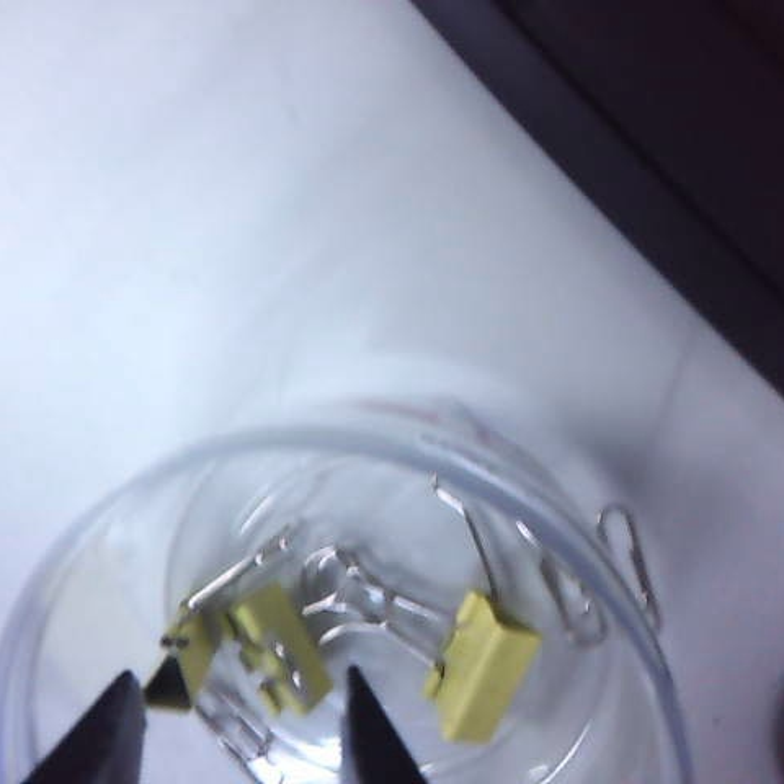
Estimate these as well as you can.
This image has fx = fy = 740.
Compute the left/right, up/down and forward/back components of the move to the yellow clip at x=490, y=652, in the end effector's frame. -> 0.04 metres to the right / 0.04 metres down / 0.04 metres forward
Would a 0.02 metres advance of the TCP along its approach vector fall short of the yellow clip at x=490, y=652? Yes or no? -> Yes
